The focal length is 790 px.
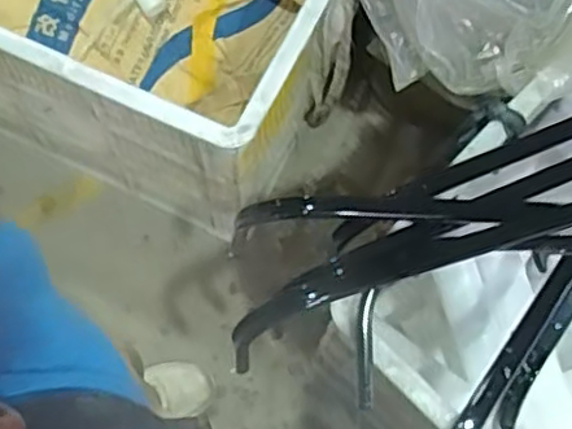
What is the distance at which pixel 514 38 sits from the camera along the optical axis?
978mm

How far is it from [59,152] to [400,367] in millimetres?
803

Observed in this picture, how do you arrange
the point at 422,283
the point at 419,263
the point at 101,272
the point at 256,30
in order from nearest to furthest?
the point at 419,263 → the point at 422,283 → the point at 101,272 → the point at 256,30

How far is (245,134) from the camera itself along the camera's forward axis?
0.912 meters

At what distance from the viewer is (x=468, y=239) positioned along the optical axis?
83.3cm

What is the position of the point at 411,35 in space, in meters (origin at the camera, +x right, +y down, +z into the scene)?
(0.165, -0.234, 1.030)

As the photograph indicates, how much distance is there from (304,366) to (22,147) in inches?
25.29

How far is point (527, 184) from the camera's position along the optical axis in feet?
2.940

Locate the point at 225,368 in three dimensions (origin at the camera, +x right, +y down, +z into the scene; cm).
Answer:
(-10.3, 26.0, 135.5)

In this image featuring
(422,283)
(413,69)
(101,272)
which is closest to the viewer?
(413,69)

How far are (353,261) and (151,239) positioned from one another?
61.7 cm

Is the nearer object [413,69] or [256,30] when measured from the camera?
[413,69]

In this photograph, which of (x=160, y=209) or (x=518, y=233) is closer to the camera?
(x=518, y=233)

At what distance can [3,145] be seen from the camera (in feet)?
4.772

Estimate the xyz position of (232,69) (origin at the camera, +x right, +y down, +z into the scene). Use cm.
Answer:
(-9.8, -26.6, 144.4)

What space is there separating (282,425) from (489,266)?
49.7 centimetres

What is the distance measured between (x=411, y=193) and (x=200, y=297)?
56.6 cm

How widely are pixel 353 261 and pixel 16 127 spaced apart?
2.764 feet

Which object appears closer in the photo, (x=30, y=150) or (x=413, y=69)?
(x=413, y=69)

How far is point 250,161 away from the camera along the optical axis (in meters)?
1.105

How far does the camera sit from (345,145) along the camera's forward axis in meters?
1.483

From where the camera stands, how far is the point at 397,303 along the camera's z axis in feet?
3.855

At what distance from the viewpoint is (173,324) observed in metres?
1.323
